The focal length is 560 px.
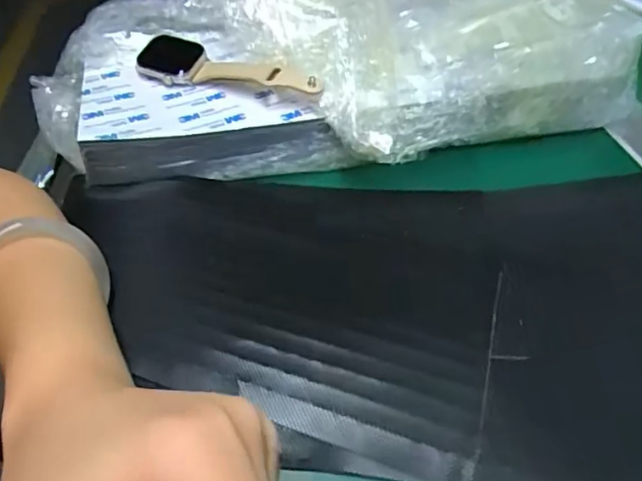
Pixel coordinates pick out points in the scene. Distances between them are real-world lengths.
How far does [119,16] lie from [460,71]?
237 millimetres

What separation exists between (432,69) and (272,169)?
0.118 m

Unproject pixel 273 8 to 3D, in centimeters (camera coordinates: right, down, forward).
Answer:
(-3.1, -15.2, 36.1)

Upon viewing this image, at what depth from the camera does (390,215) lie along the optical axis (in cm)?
33.4

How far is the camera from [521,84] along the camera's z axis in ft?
1.141

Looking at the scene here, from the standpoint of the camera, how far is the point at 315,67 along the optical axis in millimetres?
345

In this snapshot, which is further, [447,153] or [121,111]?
[447,153]

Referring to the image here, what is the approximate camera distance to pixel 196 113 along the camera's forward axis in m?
0.338

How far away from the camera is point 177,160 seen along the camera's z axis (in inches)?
13.08

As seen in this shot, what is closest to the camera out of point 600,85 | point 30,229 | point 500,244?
point 30,229

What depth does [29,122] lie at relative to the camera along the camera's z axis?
51.9 cm

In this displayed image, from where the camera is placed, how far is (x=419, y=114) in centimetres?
33.3

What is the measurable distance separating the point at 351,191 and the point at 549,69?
0.138 m

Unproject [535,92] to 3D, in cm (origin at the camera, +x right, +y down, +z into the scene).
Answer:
(13.1, -9.1, 35.4)

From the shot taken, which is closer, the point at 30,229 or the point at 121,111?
the point at 30,229

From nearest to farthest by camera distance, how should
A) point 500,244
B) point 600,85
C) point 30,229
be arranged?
point 30,229 < point 500,244 < point 600,85

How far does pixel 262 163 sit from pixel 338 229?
0.214ft

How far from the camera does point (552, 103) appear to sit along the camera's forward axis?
0.361 m

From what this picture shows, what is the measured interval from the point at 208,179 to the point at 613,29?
0.255 meters

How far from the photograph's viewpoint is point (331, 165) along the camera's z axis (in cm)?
35.6

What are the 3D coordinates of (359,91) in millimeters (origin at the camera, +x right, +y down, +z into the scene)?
(22, -88, 330)

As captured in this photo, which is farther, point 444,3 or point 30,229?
point 444,3

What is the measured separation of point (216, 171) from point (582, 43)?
0.755 ft
